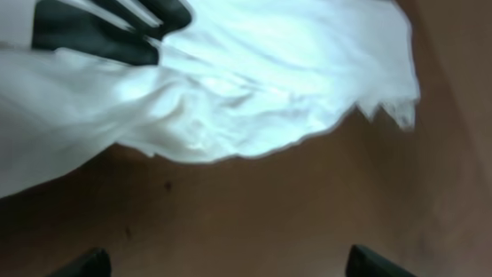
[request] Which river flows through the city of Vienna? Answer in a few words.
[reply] The Danube
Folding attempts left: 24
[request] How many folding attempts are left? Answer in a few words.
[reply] 24 attempts
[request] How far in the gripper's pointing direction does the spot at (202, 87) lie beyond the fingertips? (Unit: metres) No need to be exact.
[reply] The spot at (202, 87) is 0.15 m ahead.
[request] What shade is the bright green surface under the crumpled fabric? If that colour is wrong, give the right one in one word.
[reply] Brown
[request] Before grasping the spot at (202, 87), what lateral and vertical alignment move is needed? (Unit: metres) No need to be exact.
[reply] Shift 0.02 m left and 0.02 m up.
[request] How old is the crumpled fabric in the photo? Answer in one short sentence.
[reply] I can't tell its age from the photo.
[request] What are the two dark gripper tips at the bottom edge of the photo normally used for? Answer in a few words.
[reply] Grasping and holding objects
